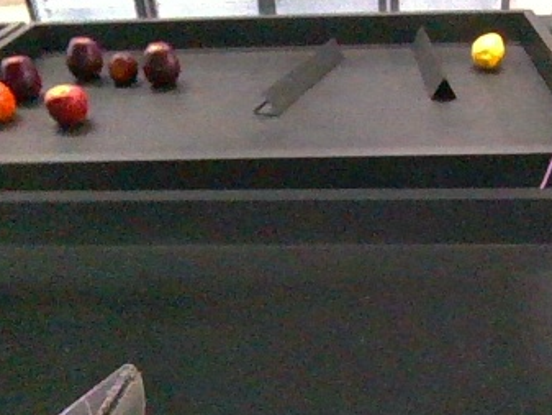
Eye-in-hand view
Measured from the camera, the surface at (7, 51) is 151 centimetres away.
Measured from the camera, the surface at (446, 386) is 62 centimetres away.
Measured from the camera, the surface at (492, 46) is 133 centimetres away.
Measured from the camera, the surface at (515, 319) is 70 centimetres away.
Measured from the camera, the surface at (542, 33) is 135 centimetres away.
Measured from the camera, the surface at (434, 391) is 62 centimetres away.
